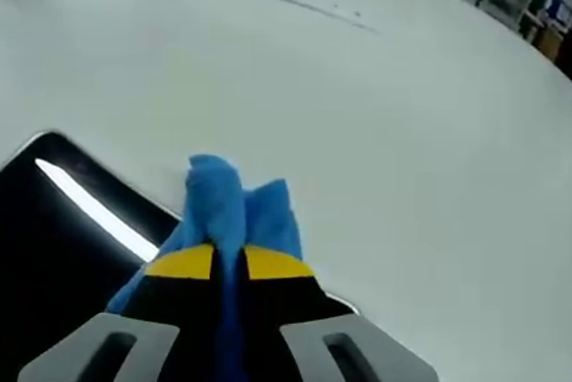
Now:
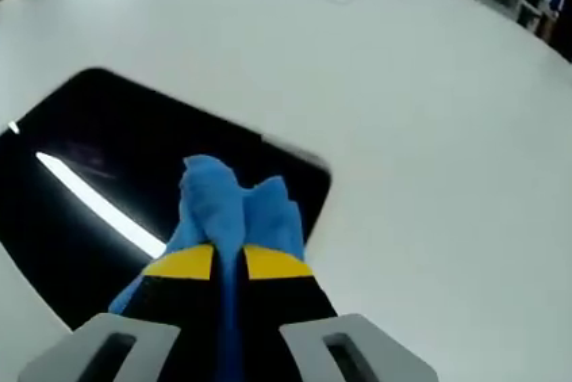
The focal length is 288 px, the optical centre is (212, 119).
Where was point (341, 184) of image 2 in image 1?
hidden
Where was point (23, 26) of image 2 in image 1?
out of view
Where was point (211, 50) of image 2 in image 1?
[211, 109]
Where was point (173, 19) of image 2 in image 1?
[162, 49]
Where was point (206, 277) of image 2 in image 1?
on the gripper
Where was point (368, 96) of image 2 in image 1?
[406, 186]
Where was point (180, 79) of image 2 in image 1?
[169, 161]
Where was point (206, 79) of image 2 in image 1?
hidden
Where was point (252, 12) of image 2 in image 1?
[262, 42]
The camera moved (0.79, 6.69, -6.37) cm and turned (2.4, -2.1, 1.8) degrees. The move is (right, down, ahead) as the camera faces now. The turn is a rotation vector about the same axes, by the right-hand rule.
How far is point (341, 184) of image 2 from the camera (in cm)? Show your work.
Same point in image 1: hidden, so can't triangulate
Estimated depth ≈ 15.6 cm
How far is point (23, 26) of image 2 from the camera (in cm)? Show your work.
Same point in image 1: out of view, so can't triangulate
Estimated depth ≈ 36.4 cm
